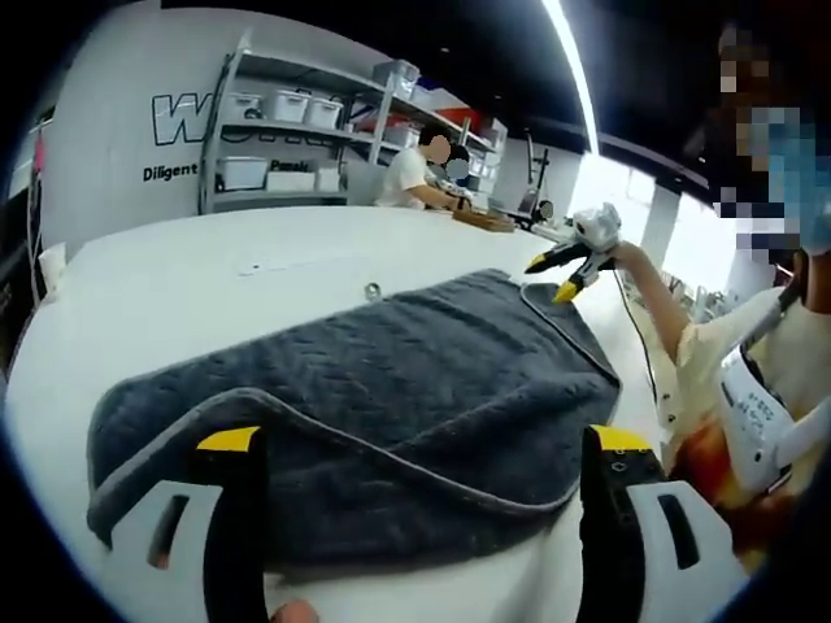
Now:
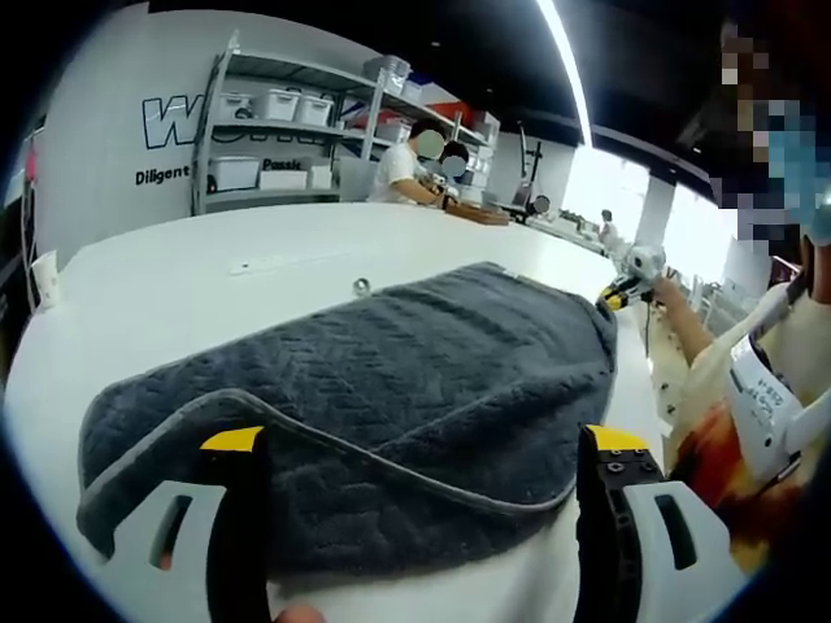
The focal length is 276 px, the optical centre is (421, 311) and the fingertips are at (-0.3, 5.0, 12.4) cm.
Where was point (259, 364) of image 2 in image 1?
[273, 364]
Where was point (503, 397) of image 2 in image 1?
[510, 402]
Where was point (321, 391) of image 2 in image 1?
[336, 392]
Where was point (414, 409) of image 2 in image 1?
[426, 411]
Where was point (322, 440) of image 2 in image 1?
[340, 439]
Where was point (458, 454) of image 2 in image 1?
[468, 455]
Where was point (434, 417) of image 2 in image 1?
[445, 418]
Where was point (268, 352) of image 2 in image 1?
[282, 353]
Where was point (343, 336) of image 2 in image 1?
[355, 340]
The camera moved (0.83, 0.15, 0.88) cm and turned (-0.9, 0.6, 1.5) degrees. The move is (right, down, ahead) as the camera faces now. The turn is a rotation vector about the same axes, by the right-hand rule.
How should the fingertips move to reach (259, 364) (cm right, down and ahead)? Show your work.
Match in image 1: (273, 364)
Lens distortion: too large to triangulate
Depth by eye ~ 19.3 cm
Right of the camera ~ -13.2 cm
Down from the camera ~ 4.3 cm
From the fingertips = (right, down, depth) - fingertips = (-13.2, 4.3, 19.3) - (-0.3, 5.0, 12.4) = (-12.9, -0.7, 6.9) cm
Between the fingers? no
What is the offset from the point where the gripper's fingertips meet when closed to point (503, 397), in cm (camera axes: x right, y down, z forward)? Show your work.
Match in image 1: (510, 402)
Lens distortion: small
Without the rotation = (510, 402) rotated by (0.9, -0.6, -1.5) degrees = (509, 395)
Parallax in x = 509 - 503 = 6 px, too small to triangulate
Depth by eye ~ 20.4 cm
Right of the camera ~ 6.5 cm
Down from the camera ~ 6.8 cm
From the fingertips = (right, down, depth) - fingertips = (6.5, 6.8, 20.4) - (-0.3, 5.0, 12.4) = (6.8, 1.8, 8.0) cm
Between the fingers? no
